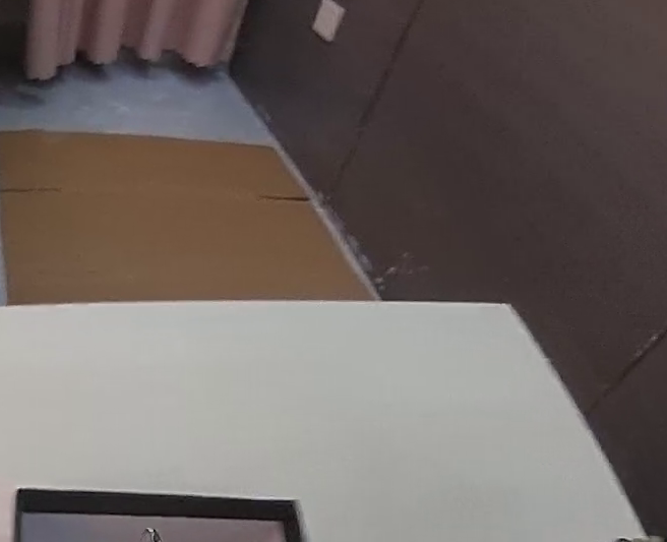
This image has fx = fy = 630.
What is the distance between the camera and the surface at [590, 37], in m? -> 0.854
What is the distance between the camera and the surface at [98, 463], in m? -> 0.259
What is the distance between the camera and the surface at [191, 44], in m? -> 1.685
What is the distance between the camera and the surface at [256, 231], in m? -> 1.271
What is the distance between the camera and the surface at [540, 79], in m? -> 0.941
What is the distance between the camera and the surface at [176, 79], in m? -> 1.723
